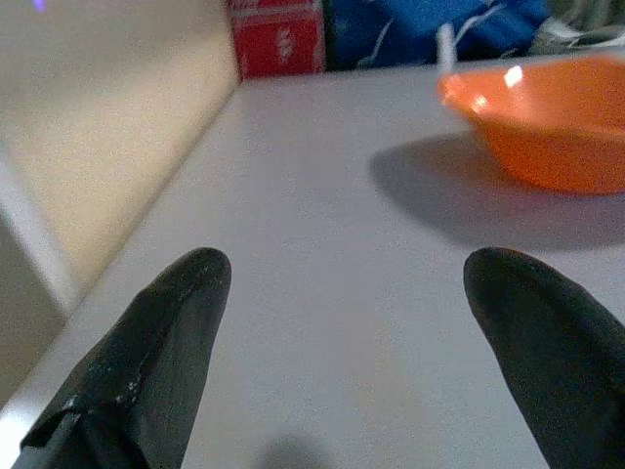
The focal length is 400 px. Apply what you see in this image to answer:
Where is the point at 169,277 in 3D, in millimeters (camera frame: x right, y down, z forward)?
(-30, 9, 81)

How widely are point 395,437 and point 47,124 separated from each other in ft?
0.757

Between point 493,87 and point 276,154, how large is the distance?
200mm

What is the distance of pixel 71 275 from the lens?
22.4 centimetres

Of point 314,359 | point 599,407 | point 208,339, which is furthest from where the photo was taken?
point 314,359

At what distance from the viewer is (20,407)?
0.162 meters

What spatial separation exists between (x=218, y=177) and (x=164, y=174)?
0.057 meters

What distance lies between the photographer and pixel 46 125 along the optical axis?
21.5 cm

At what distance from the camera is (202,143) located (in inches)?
16.61

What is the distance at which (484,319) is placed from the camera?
0.303 ft

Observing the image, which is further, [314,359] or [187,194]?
[187,194]

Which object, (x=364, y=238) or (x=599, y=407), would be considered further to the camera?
(x=364, y=238)

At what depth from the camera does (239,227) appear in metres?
0.272

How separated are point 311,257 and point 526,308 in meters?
0.164

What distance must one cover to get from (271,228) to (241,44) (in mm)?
541

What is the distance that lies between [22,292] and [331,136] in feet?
0.970

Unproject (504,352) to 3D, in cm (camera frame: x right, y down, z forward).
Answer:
(4.1, 2.6, 8.6)

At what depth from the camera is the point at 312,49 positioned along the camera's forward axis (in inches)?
27.47

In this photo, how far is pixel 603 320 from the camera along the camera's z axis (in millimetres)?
65

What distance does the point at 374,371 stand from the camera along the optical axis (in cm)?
16.3

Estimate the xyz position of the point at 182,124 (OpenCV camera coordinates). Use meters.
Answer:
(-0.140, -0.115, 0.419)

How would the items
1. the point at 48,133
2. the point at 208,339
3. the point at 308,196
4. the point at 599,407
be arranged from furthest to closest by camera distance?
the point at 308,196
the point at 48,133
the point at 208,339
the point at 599,407

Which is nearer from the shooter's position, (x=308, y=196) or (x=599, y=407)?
(x=599, y=407)
